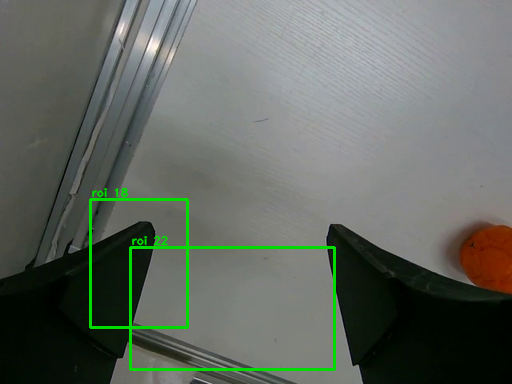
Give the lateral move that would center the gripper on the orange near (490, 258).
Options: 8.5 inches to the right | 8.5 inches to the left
8.5 inches to the right
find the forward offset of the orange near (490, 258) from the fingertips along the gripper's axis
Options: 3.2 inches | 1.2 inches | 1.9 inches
1.9 inches
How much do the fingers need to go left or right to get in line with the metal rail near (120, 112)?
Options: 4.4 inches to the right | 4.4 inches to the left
4.4 inches to the left
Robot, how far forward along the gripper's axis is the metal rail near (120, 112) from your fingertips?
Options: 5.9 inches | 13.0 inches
5.9 inches
